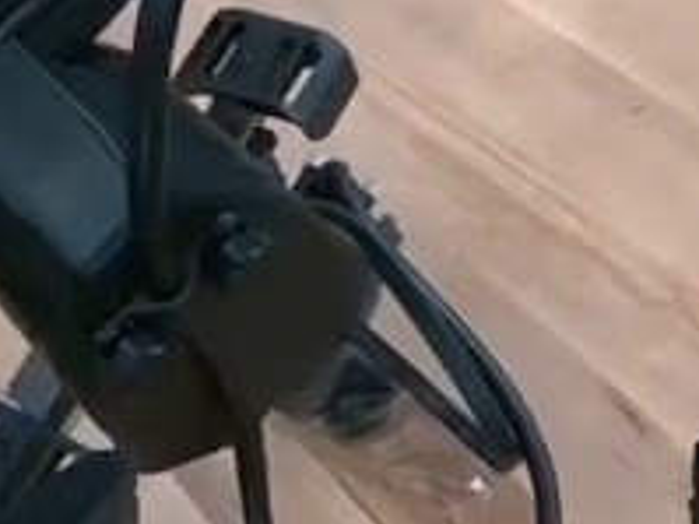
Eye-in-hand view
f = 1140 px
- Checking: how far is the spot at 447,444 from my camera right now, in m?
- The depth is 0.383 metres.
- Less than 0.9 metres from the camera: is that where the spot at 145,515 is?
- Yes.
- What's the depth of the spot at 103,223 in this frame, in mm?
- Maybe 220 millimetres.
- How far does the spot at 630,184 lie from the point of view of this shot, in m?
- 0.405 metres or so.
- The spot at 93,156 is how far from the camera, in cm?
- 22.3 centimetres, roughly.
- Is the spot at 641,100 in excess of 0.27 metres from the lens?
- Yes.
